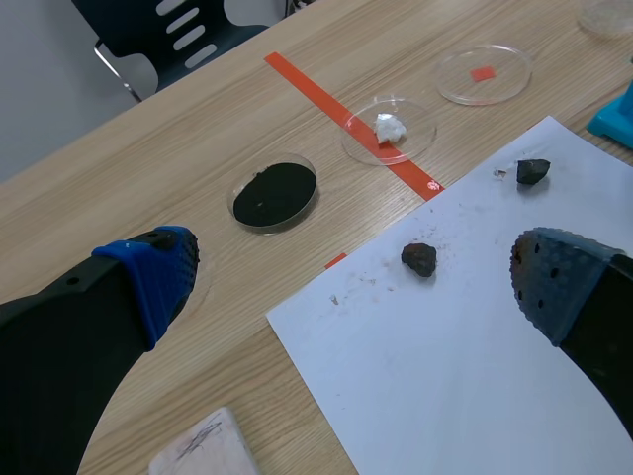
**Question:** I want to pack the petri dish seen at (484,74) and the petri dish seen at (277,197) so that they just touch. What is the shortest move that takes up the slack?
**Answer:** 152 millimeters

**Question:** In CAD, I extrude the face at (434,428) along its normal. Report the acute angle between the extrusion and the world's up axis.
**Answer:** 0 deg

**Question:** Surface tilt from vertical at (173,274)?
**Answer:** 7 deg

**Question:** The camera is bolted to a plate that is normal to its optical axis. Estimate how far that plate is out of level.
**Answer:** 36 deg

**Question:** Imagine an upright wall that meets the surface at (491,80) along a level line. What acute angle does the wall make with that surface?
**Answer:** 90 deg

